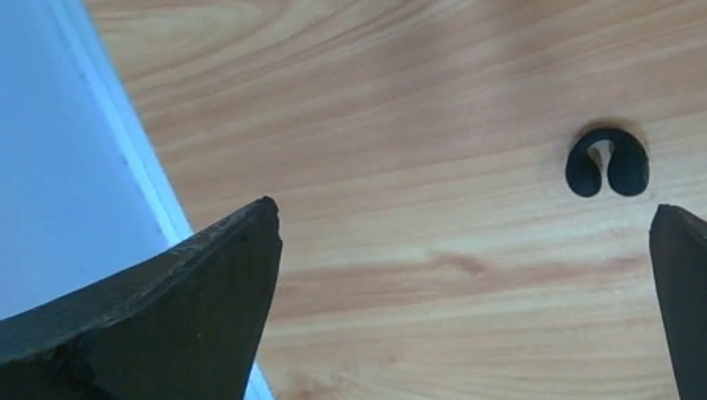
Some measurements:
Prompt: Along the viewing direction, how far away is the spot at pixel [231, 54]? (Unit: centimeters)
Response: 25.3

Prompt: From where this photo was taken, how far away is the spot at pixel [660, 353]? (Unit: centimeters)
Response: 23.8

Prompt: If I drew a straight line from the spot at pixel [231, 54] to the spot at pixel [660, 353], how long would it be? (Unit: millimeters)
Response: 190

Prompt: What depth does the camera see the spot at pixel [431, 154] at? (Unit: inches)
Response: 9.4

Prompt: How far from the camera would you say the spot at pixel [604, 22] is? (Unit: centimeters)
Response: 19.4

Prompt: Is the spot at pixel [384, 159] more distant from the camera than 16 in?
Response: no

